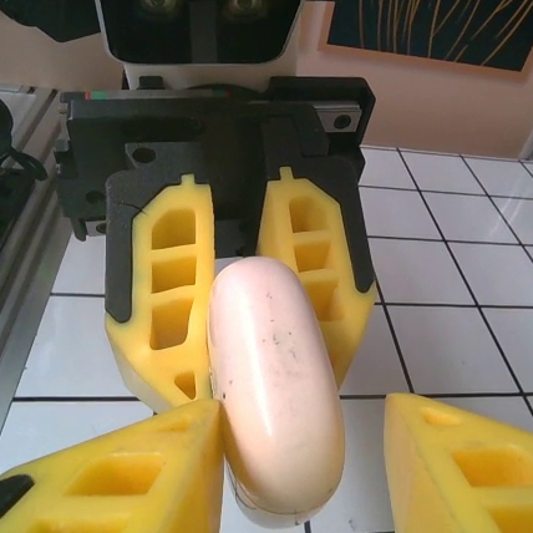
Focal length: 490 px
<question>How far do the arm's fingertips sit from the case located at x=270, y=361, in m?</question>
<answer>0.015 m</answer>
